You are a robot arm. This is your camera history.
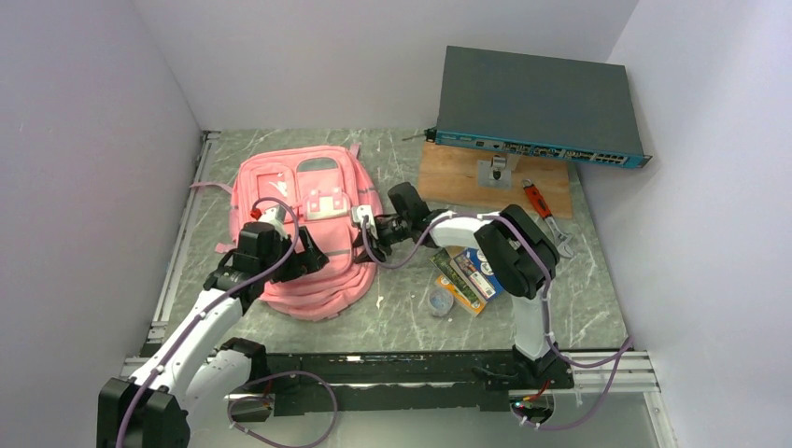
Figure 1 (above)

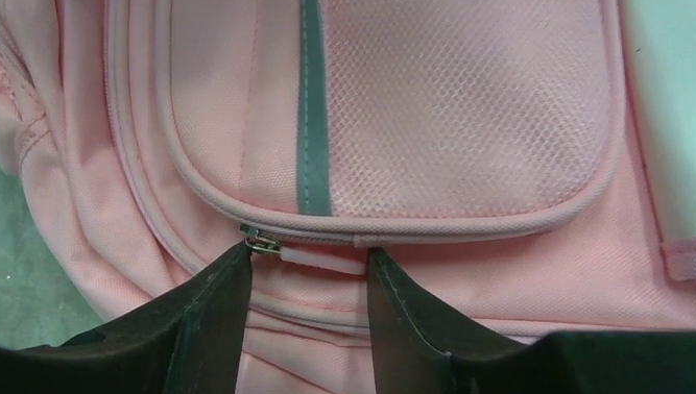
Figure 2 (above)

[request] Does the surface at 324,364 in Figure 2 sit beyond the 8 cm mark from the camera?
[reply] yes
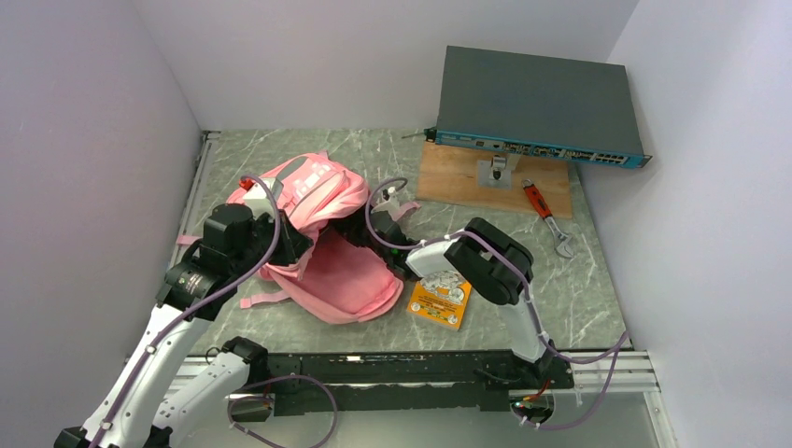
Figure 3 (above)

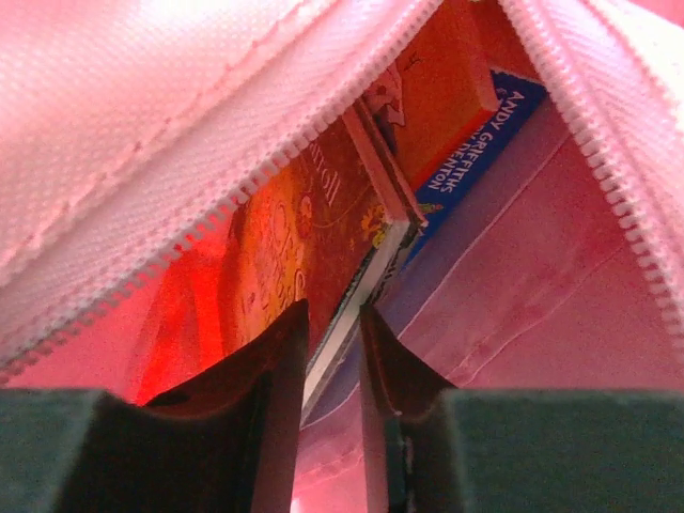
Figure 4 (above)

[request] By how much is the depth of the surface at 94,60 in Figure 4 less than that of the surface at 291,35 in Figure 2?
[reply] 7.2 cm
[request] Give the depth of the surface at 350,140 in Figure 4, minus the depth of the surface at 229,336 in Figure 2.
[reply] 3.8 cm
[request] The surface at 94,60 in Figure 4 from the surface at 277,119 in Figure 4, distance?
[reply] 3.1 cm
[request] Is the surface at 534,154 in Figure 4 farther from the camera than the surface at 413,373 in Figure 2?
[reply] yes
